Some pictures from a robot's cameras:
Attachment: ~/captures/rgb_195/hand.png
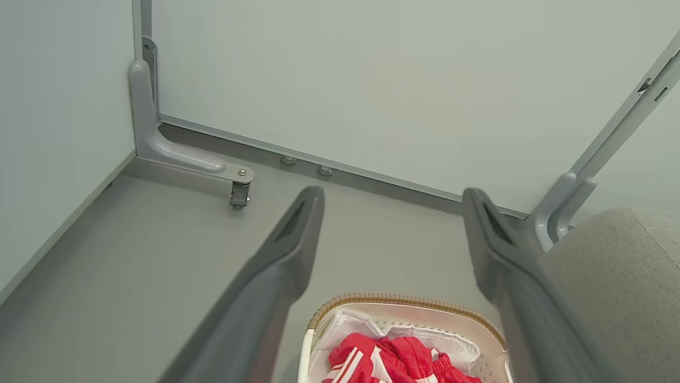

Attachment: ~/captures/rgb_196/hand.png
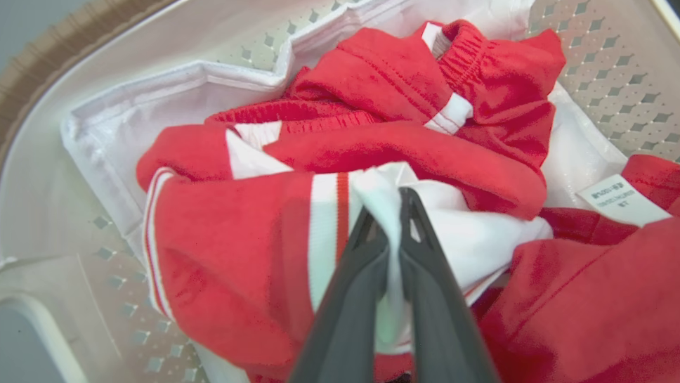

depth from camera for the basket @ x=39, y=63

That's 11.5 centimeters.

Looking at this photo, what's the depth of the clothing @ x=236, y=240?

About 10.4 centimeters from the camera.

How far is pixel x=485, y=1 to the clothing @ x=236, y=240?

About 18.7 centimeters.

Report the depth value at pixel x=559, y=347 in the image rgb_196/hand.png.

About 10.7 centimeters.

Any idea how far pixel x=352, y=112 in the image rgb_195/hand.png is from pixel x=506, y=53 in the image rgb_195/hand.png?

Straight line: 32.6 centimeters.

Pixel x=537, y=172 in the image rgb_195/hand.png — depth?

The camera is 78.3 centimeters from pixel x=537, y=172 in the image rgb_195/hand.png.

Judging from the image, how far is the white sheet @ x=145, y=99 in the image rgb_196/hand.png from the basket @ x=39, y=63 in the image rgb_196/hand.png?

It comes to 3.4 centimeters.

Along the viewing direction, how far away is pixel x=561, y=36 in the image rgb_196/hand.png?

The depth is 18.7 centimeters.

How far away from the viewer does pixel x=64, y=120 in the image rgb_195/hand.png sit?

45.5 centimeters from the camera.

